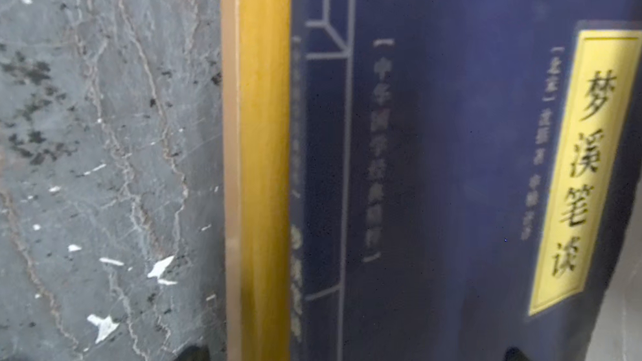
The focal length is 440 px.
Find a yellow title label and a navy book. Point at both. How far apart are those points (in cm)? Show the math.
Yellow title label: pixel (610, 48), depth: about 13.4 cm
Navy book: pixel (476, 75), depth: about 10.5 cm
Offset across the image: about 5.0 cm
Depth offset = 13.4 - 10.5 = 2.9 cm
Straight-line distance = sqrt(offset across the image^2 + depth offset^2) = sqrt(5.0^2 + 2.9^2) = 5.8 cm
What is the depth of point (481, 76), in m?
0.106
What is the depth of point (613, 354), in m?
0.378
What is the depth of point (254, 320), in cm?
14.6
